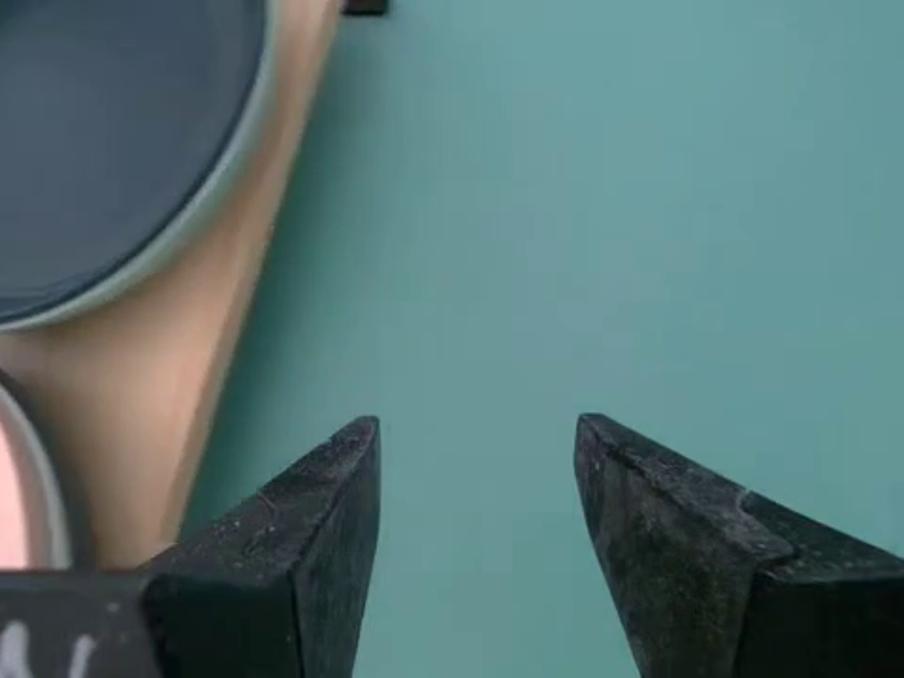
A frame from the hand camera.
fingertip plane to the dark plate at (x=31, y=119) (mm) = 160
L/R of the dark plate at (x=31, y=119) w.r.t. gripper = left
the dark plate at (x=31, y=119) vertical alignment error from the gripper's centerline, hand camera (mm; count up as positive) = 58
